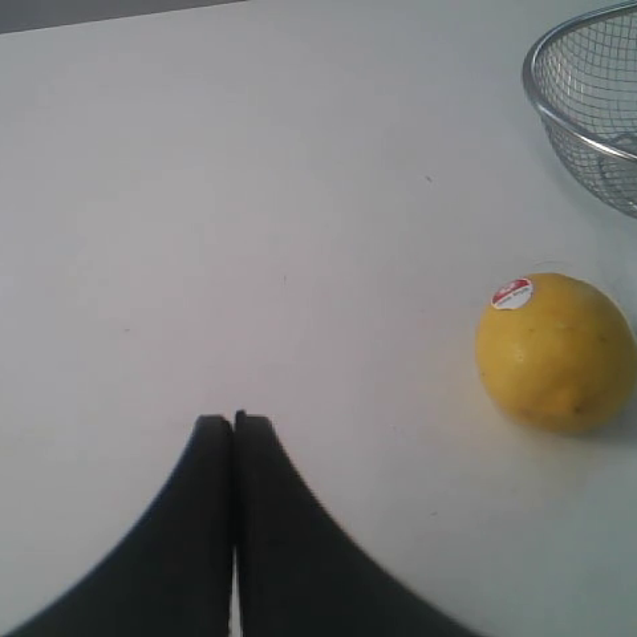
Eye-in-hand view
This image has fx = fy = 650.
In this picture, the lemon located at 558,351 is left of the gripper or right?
Aligning the TCP with the lemon located at 558,351 requires a shift to the right.
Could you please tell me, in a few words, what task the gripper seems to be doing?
Possibly picking up the yellow fruit
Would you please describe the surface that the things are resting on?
They are resting on a plain, pale, smooth surface.
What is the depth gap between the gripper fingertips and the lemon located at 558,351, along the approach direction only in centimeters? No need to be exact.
The along-axis distance from the fingertips to the lemon located at 558,351 works out to 12 cm.
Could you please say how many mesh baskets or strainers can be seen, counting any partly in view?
There is one, partly in view.
